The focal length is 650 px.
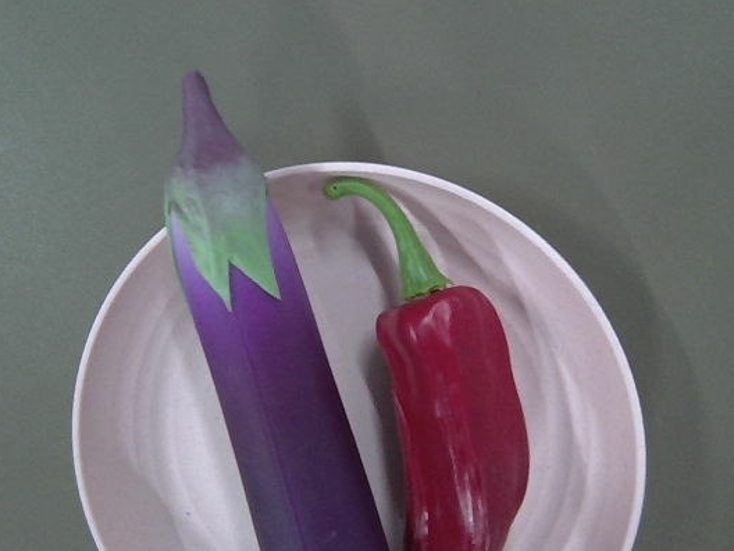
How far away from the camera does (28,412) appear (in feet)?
0.887

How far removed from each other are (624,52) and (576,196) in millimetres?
53

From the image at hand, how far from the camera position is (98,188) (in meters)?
0.259

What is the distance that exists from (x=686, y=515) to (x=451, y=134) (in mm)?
167

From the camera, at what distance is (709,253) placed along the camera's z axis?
23.1 centimetres

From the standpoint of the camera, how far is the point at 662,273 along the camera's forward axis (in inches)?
9.19

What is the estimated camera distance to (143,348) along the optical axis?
9.75 inches

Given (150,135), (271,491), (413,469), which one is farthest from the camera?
(150,135)

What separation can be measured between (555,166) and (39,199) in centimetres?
20.3

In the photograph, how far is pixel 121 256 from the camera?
0.260 m

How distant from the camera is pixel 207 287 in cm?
17.9

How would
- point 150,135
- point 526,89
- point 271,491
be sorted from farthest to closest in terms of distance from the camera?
1. point 150,135
2. point 526,89
3. point 271,491

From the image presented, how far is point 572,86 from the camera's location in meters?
0.232

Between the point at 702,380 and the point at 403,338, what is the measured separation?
4.55 inches

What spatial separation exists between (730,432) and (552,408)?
67mm

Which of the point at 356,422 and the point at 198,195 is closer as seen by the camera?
the point at 198,195

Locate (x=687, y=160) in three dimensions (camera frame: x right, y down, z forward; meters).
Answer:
(0.114, -0.041, 0.229)

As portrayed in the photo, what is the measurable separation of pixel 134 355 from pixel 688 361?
0.207 meters

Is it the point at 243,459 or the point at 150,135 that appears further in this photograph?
the point at 150,135

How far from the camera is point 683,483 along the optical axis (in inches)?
9.40

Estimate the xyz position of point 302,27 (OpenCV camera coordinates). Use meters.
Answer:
(-0.024, -0.093, 0.243)

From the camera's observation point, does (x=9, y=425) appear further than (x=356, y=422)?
Yes

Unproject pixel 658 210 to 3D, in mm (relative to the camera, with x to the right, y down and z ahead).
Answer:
(105, -23, 232)
